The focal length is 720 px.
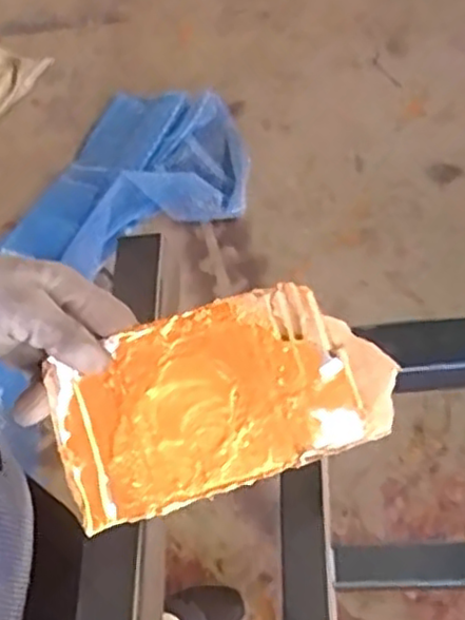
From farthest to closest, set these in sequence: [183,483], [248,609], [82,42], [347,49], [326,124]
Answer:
[82,42], [347,49], [326,124], [248,609], [183,483]

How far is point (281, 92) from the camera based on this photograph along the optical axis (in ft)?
6.074

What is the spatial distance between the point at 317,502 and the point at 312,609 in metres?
0.065

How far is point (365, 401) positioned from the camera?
42.7 cm

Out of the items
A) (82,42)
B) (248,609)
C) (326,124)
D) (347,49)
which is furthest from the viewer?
(82,42)

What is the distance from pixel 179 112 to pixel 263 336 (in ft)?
4.771

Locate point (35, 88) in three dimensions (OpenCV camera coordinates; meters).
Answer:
(-0.552, -0.621, 2.008)

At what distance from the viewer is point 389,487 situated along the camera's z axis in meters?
1.222

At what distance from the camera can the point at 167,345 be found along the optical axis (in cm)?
43.3

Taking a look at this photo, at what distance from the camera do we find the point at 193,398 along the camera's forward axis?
426 millimetres

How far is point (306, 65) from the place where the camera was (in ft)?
6.219

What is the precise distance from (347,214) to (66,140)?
78.8 centimetres

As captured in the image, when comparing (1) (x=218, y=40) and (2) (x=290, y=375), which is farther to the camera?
(1) (x=218, y=40)

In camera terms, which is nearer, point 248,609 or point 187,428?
point 187,428

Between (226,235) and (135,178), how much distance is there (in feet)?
0.885

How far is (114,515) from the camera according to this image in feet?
1.364

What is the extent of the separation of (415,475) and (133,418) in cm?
90.4

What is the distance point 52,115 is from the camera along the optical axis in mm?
1954

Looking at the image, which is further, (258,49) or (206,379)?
(258,49)

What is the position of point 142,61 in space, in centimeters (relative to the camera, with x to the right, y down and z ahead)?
(-25.8, -71.4, 206.2)

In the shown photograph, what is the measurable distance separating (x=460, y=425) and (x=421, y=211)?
477 millimetres

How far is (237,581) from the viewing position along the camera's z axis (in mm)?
1199

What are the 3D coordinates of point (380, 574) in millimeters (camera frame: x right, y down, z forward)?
(92, 164, 446)
